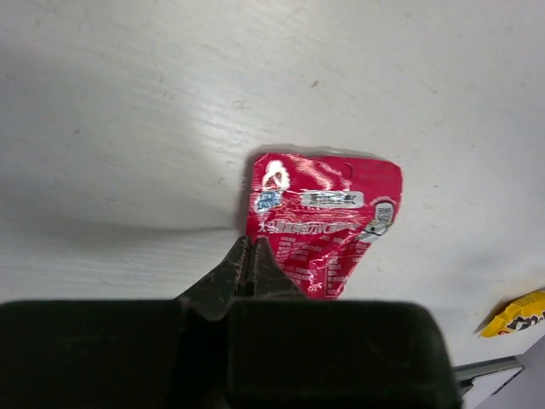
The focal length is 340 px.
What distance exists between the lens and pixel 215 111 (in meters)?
0.122

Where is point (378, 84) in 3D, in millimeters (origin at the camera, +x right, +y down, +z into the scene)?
(48, -53, 143)

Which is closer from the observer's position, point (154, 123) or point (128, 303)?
point (128, 303)

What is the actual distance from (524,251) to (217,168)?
331mm

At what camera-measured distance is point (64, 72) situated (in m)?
0.097

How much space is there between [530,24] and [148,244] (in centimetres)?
20.3

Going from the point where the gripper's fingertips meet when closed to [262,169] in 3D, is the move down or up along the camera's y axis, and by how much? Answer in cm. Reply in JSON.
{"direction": "up", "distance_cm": 3.2}

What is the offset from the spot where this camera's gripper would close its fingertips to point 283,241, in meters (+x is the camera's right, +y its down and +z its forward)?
(0.014, -0.001, 0.007)

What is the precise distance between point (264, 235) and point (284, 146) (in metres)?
0.041

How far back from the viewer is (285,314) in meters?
0.033

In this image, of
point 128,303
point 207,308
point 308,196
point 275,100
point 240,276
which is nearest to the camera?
point 128,303

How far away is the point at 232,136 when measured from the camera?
130 millimetres

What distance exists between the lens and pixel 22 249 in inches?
4.82

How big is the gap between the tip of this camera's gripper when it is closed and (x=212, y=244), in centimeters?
2.2

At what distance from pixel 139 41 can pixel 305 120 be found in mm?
68

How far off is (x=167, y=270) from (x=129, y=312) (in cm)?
12.8

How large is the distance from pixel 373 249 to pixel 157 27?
172mm

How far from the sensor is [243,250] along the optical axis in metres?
0.123

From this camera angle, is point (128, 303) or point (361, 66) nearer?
point (128, 303)

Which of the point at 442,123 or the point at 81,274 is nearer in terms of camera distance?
the point at 81,274

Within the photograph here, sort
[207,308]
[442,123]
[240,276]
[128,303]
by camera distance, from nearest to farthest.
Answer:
[128,303], [207,308], [240,276], [442,123]

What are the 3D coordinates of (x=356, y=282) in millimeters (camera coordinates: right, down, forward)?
(62, 51, 229)

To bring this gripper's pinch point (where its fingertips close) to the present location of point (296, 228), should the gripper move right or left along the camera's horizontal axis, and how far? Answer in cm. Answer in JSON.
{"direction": "right", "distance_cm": 1.9}

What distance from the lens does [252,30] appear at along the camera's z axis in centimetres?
11.0

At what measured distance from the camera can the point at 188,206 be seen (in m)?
0.140

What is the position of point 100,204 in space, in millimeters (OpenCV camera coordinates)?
(-62, -1, 125)

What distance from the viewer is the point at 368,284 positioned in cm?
23.7
